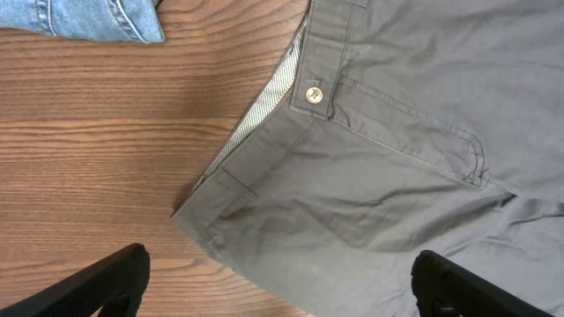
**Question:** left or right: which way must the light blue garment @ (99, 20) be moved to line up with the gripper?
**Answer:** right

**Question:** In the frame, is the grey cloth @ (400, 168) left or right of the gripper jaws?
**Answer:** right

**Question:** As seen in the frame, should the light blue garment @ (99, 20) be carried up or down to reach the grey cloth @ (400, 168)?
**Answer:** down

